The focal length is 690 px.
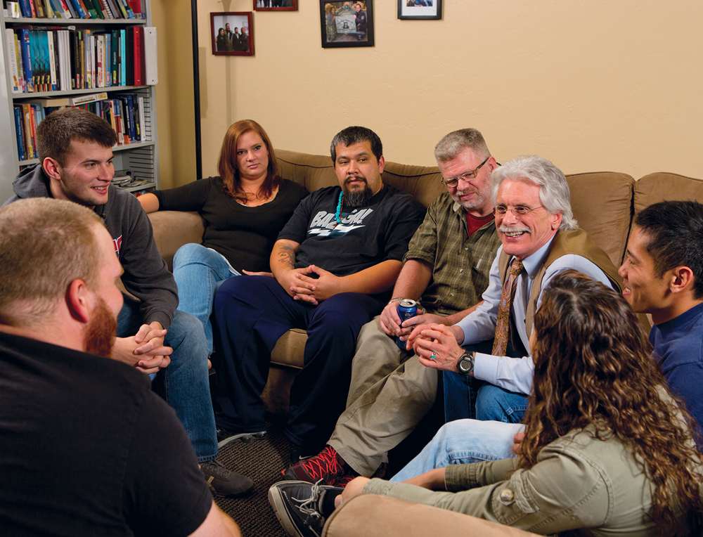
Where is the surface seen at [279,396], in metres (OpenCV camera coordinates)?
(-0.28, 0.49, 2.63)

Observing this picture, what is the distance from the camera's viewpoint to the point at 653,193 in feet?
8.00

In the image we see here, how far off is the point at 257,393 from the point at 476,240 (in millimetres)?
983

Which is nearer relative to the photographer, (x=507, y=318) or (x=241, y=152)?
(x=507, y=318)

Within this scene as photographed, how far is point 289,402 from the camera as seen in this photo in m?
2.59

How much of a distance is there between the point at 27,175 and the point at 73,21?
1518mm

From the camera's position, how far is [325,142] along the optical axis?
380 centimetres

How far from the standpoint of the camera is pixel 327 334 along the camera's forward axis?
2.39 meters

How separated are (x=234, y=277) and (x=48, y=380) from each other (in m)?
1.83

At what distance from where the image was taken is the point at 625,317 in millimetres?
1229

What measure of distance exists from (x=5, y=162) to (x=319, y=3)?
1.74m

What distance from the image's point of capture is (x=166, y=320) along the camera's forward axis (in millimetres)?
2250

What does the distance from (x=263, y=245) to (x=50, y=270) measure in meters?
2.04

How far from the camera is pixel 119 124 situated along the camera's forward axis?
151 inches

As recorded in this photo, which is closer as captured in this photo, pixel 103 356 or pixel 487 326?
pixel 103 356

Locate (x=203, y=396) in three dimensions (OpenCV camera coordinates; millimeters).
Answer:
(-487, 422, 2270)

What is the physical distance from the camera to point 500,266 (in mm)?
2201

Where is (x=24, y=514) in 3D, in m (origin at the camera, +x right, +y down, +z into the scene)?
(-0.42, 0.32, 0.89)

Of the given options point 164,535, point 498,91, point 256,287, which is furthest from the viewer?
point 498,91

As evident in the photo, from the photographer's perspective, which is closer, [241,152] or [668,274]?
[668,274]

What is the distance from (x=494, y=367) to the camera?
1.92 metres

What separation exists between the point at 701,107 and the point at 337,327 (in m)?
1.76

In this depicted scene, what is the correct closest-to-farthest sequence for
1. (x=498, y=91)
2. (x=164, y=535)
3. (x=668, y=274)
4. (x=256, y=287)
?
(x=164, y=535) → (x=668, y=274) → (x=256, y=287) → (x=498, y=91)
